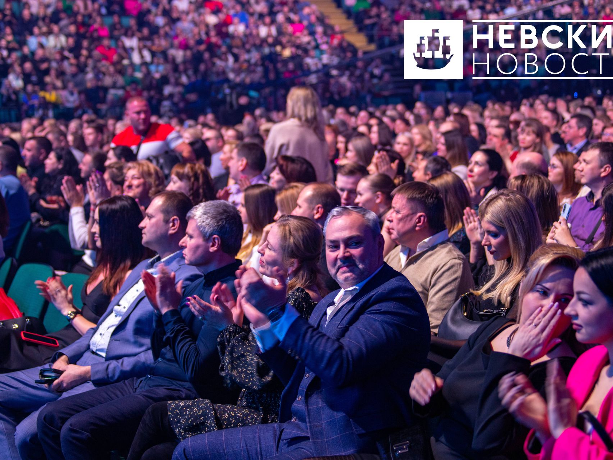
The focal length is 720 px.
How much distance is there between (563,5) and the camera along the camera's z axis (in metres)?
13.5

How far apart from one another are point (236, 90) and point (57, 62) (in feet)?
14.8

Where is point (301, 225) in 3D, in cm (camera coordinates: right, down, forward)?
(-2, -2, 306)

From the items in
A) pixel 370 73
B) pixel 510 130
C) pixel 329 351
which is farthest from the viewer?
pixel 370 73

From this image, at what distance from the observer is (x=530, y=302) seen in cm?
218

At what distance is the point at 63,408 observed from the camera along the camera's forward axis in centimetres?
315

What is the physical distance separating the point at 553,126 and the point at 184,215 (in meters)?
6.80

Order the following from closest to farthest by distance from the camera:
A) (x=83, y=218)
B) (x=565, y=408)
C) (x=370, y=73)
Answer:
(x=565, y=408)
(x=83, y=218)
(x=370, y=73)

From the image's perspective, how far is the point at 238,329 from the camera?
8.95 ft

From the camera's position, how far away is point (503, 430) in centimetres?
203

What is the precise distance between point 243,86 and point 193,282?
14498 mm

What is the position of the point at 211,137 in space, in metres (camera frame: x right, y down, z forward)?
(-1.17, -1.14, 8.87)

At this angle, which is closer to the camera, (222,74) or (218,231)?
(218,231)

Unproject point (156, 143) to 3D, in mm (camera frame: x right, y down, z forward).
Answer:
(-1449, -837, 6943)

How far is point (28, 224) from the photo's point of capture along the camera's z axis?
18.7 feet

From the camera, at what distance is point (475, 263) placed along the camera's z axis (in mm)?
3892

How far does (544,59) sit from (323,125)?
3876 millimetres

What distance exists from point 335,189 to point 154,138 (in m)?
3.29

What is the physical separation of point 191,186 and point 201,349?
2566 millimetres

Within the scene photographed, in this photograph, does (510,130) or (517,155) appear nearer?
(517,155)

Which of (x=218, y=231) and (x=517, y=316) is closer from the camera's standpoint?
(x=517, y=316)

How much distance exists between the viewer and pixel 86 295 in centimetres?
404

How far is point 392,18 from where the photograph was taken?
2131 cm
